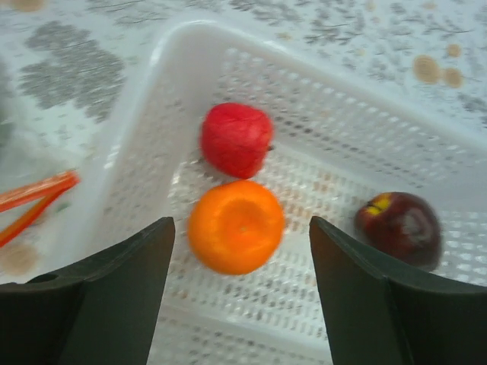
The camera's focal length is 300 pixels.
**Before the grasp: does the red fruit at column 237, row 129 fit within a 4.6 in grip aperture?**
Yes.

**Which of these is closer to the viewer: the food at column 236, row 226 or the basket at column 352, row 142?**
The nearer one is the food.

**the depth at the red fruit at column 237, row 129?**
About 24.1 cm.

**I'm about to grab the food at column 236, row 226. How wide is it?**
That'd be about 7.4 cm.

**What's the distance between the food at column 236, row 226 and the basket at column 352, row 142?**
14.3 cm or so.

